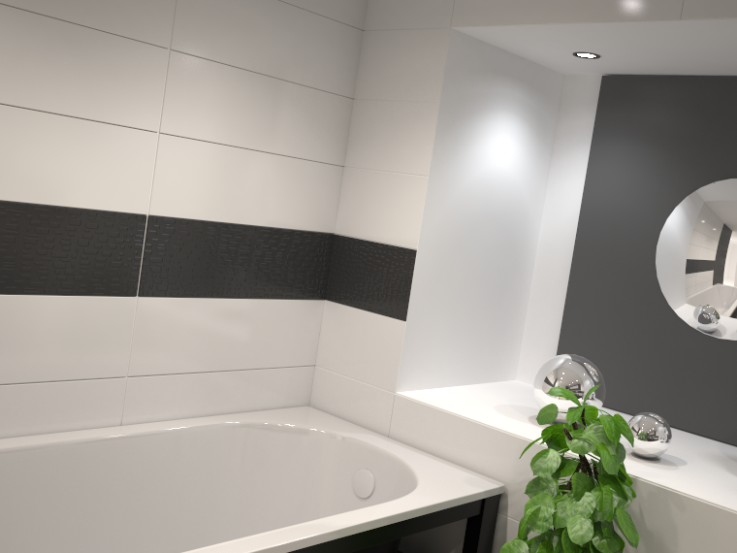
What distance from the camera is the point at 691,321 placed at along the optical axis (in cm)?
336

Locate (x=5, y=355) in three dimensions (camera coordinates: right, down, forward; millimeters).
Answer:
(-1107, 240, 2636)

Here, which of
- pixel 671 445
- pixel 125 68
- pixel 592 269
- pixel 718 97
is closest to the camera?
pixel 125 68

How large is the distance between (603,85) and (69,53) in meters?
2.19

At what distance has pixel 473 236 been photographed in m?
3.52

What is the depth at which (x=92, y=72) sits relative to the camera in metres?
2.68

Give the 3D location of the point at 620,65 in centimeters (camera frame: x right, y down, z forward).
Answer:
(101, -85, 342)

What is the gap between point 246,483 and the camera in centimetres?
326

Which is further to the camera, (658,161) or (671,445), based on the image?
(658,161)

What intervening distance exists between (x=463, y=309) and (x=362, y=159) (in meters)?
0.74

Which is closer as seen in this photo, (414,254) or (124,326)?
(124,326)

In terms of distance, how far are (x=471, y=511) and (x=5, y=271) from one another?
5.44 feet

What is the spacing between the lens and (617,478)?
2457 mm

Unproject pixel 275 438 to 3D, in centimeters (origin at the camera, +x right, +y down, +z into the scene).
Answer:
(-35, 62, 330)

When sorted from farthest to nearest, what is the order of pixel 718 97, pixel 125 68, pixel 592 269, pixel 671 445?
pixel 592 269 > pixel 718 97 > pixel 671 445 > pixel 125 68

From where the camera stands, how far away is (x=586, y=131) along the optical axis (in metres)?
3.74

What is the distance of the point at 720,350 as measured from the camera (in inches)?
130

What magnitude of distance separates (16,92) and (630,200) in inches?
93.4

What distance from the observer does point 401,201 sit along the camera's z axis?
10.9 ft

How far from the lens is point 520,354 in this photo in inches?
155

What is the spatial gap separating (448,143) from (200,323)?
1.16 meters

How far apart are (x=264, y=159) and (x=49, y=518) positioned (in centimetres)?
144

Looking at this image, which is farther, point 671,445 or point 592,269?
point 592,269
